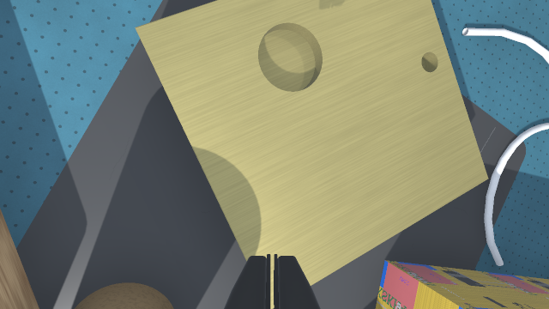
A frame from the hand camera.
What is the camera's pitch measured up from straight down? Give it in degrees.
approx. 16 degrees

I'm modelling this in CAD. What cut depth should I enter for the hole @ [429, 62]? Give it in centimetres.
approx. 1.3 centimetres

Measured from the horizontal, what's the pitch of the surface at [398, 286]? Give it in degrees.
approx. 90 degrees

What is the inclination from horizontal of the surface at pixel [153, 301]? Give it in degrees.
approx. 87 degrees

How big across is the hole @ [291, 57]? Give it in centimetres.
approx. 4.4 centimetres

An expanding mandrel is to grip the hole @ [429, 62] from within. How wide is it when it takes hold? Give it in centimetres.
approx. 1.5 centimetres

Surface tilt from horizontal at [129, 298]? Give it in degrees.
approx. 87 degrees

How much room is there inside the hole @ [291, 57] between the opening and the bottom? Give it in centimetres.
approx. 1.2 centimetres

